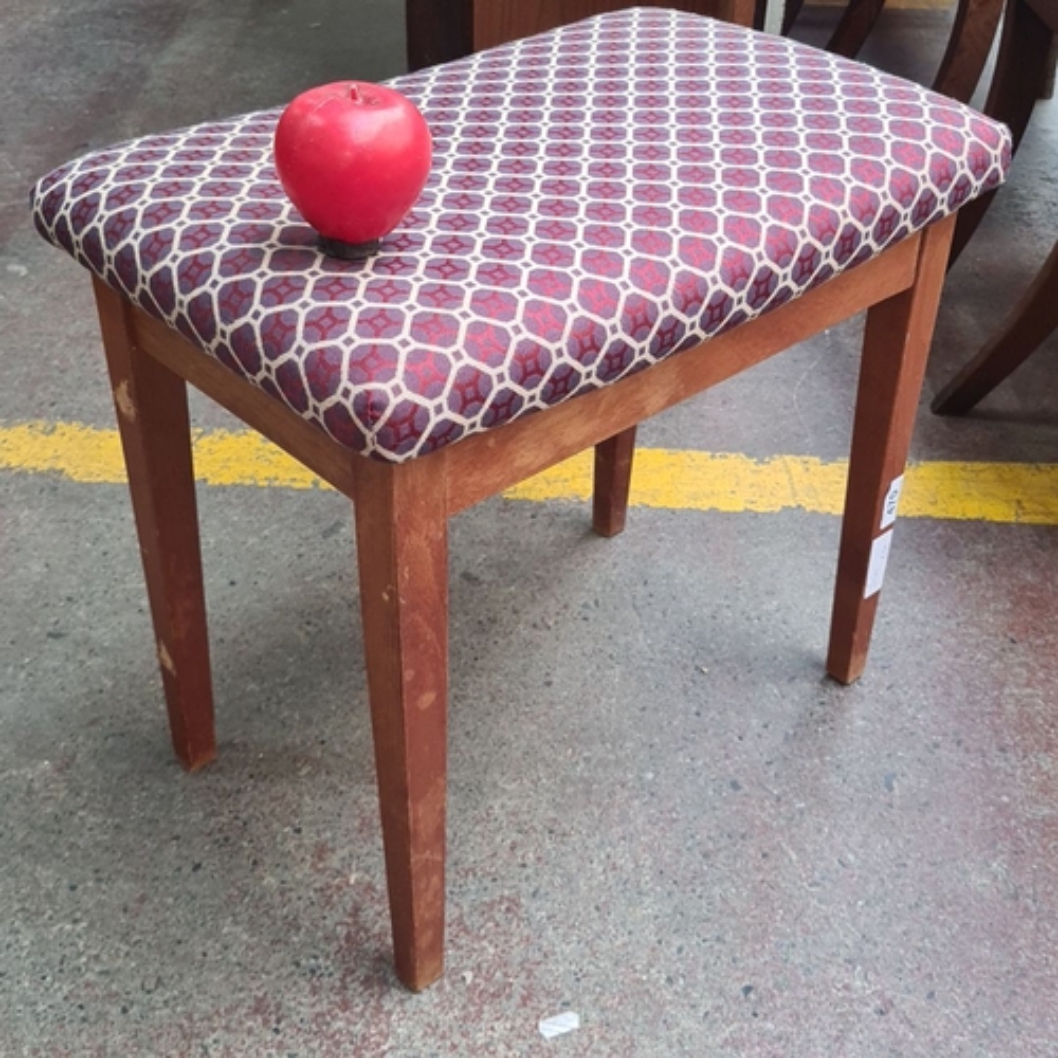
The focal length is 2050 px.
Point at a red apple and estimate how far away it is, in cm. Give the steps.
Location: (352, 161)
Endpoints: (348, 81), (358, 257)
Size in the image = sqrt((358 - 348)^2 + (257 - 81)^2) = 176 px
True size: about 8.6 cm
Distance = focal length * true size / size in the image = 2050 * 8.6 / 176 = 100.2 cm
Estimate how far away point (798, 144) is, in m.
1.174
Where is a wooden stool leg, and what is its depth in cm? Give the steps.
Location: (409, 695)
Endpoints: (400, 466), (422, 987)
Size in the image = sqrt((422 - 400)^2 + (987 - 466)^2) = 521 px
True size: about 27.9 cm
Distance = focal length * true size / size in the image = 2050 * 27.9 / 521 = 109.8 cm
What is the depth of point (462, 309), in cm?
101.1
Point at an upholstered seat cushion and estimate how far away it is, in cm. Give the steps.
Location: (534, 221)
Endpoints: (119, 288), (999, 136)
Size in the image = sqrt((999 - 119)^2 + (288 - 136)^2) = 893 px
True size: about 48.0 cm
Distance = focal length * true size / size in the image = 2050 * 48.0 / 893 = 110.2 cm
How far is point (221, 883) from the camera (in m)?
1.309
